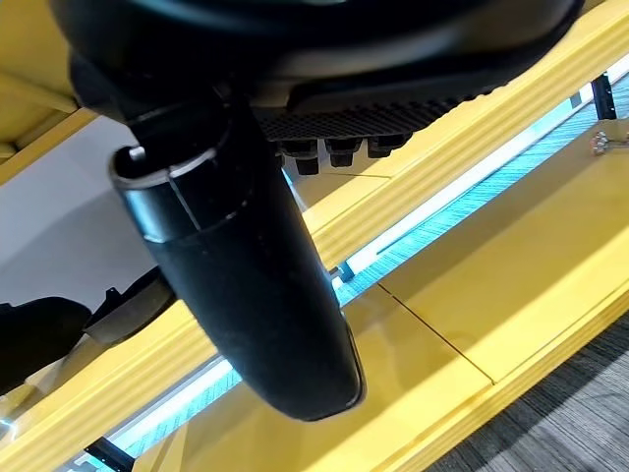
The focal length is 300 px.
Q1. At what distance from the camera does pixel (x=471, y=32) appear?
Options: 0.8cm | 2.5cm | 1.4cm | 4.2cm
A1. 4.2cm

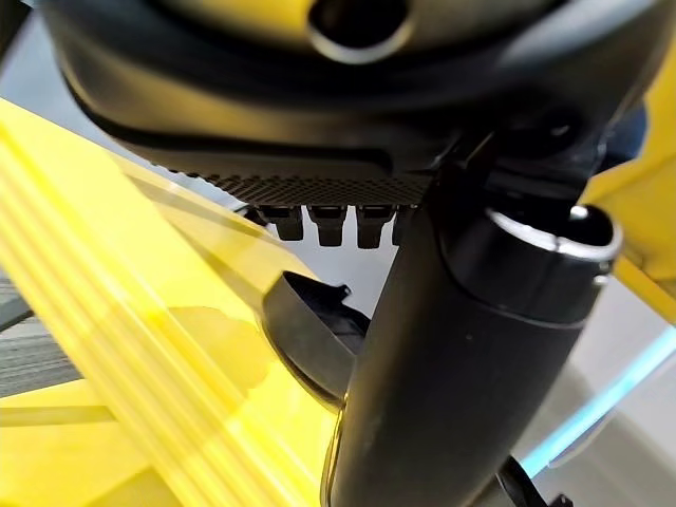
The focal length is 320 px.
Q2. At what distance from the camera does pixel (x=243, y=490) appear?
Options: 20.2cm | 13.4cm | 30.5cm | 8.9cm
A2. 13.4cm

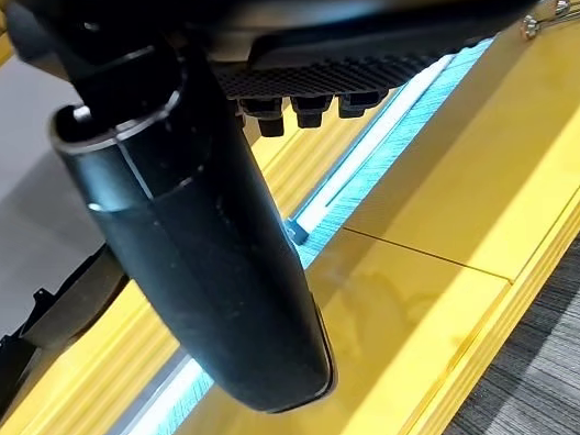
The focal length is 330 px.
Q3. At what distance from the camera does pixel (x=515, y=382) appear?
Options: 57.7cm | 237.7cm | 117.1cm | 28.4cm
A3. 57.7cm

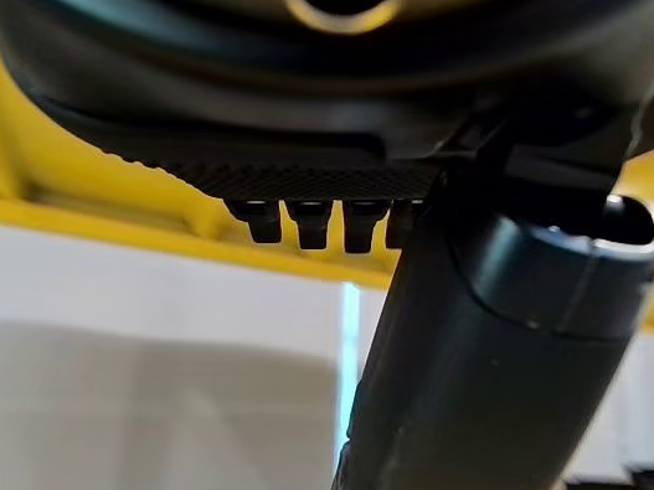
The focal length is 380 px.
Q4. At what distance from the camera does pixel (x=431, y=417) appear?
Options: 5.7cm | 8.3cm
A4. 5.7cm

